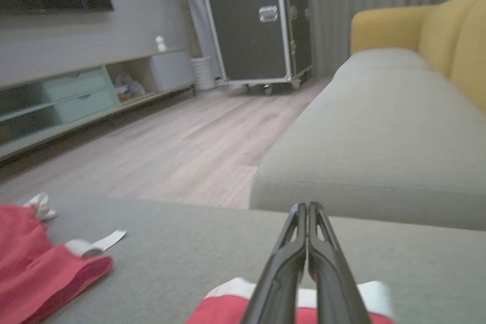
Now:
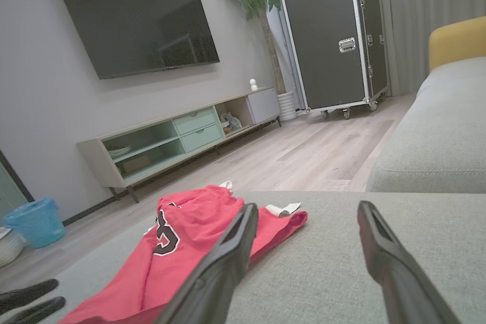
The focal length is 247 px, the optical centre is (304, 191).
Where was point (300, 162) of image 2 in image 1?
[209, 143]
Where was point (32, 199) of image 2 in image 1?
out of view
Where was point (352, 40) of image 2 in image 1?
[274, 9]
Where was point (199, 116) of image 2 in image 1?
[82, 77]
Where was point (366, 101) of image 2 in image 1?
[288, 79]
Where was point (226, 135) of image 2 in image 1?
[122, 103]
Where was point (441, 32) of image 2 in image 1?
[363, 17]
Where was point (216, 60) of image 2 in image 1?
[109, 8]
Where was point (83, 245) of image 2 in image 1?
out of view
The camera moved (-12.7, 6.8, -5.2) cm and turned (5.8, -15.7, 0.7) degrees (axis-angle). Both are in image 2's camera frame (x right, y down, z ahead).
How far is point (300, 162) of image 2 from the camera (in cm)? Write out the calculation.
In image 1: (209, 143)
Lens distortion: small
Corrected for the turn = (209, 143) rotated by (-5.8, 15.7, -0.7) degrees = (281, 172)
Shift in x = 281 - 300 = -19 px
Pixels from centre = 281 - 304 = -23 px
Depth = (focal length · move right - pixels from centre · move ahead) / shift = (247 · (-12.7) - (-23) · (-5.2)) / (-19) = (-3136.9 - 119.6) / (-19) = -3256.5 / (-19) = 171.4 cm
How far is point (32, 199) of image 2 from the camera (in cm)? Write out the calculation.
In image 1: out of view, so can't triangulate
Depth by eye ≈ 151.6 cm
